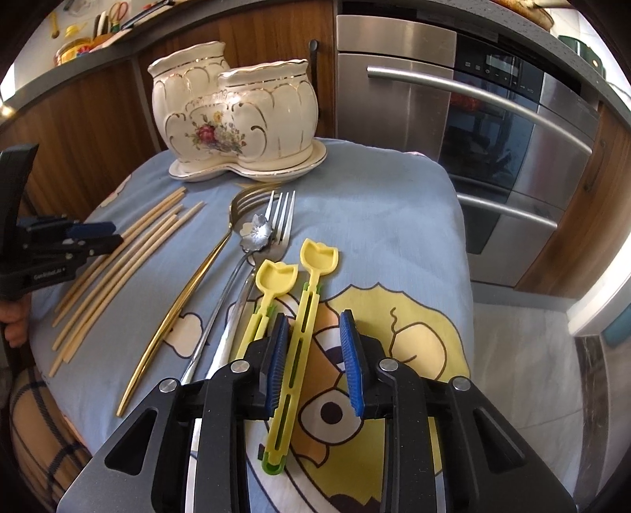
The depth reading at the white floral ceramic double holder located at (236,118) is one hundred sixty-six millimetres.
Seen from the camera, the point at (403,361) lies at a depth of one hundred eleven millimetres.
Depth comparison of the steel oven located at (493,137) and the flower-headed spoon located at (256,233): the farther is the steel oven.
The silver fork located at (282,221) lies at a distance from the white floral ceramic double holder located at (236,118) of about ninety-five millimetres.
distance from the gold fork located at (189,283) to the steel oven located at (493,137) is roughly five hundred twenty-two millimetres
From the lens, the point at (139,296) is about one hundred forty-two millimetres away.
